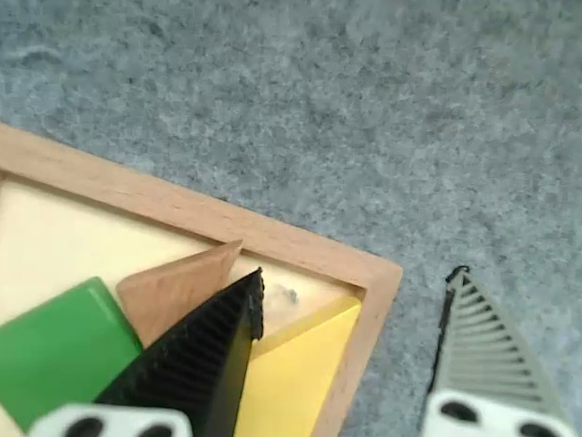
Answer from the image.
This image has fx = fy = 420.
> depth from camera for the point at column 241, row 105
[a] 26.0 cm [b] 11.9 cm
[b] 11.9 cm
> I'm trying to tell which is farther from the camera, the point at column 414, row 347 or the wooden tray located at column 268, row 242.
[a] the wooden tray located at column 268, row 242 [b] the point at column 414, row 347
[b] the point at column 414, row 347
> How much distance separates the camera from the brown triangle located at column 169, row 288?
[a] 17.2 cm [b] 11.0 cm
[b] 11.0 cm
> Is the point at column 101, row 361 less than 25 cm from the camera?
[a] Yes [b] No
[a] Yes
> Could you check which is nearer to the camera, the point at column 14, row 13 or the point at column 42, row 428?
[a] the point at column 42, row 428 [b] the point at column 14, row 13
[a] the point at column 42, row 428
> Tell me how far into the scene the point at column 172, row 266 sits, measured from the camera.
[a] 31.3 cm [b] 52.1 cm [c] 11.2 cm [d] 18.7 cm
[c] 11.2 cm
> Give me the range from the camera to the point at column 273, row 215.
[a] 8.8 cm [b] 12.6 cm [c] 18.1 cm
[b] 12.6 cm
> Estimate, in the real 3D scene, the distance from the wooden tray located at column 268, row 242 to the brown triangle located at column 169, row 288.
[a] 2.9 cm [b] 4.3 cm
[a] 2.9 cm
